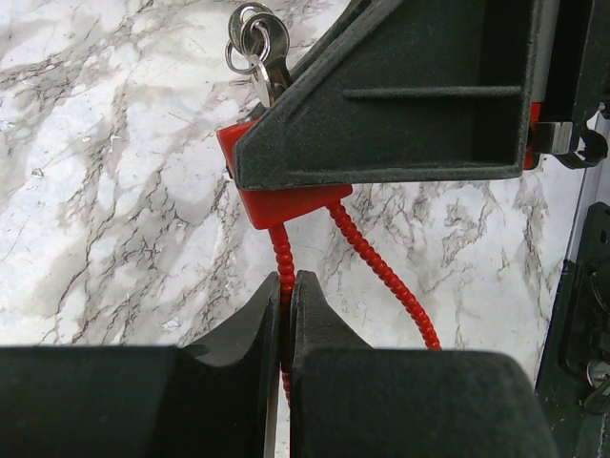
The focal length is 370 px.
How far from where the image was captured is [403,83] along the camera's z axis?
4.13 inches

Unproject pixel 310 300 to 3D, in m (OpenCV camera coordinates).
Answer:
(0.000, 0.019, 0.109)

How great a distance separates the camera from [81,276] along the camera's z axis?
247mm

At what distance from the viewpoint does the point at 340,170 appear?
0.104 meters

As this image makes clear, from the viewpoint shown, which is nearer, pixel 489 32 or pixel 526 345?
pixel 489 32

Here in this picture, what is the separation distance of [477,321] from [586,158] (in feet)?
0.599

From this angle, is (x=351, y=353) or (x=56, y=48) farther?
(x=56, y=48)

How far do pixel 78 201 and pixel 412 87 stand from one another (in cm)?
25.0

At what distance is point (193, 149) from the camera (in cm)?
30.2

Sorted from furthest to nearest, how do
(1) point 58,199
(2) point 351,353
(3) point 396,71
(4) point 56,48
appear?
1. (4) point 56,48
2. (1) point 58,199
3. (3) point 396,71
4. (2) point 351,353

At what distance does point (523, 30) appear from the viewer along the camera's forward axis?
0.323ft

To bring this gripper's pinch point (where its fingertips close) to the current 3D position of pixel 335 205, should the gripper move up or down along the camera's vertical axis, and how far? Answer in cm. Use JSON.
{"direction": "up", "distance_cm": 2.8}

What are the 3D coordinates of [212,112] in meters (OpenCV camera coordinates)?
(-0.083, -0.104, 0.320)

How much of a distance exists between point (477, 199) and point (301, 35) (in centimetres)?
24.2

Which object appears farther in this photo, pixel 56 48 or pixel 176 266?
pixel 56 48

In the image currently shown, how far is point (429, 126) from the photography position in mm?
109

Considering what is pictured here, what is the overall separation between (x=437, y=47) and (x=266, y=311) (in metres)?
0.088

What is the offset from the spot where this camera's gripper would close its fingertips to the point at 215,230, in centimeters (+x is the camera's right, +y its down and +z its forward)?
(-6.3, -2.1, 13.4)

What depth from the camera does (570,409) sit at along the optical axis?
1.018 feet

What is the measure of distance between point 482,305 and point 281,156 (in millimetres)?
289

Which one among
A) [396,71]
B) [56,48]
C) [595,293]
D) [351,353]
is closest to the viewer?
[351,353]

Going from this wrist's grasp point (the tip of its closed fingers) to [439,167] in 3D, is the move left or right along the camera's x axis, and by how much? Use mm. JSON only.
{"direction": "right", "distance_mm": 45}

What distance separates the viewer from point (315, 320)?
3.68 inches

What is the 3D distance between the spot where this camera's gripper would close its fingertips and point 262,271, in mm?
136

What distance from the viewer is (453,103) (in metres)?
0.109

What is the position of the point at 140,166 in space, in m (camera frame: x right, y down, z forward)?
(-0.129, -0.052, 0.285)

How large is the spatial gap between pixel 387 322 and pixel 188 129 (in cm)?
22.5
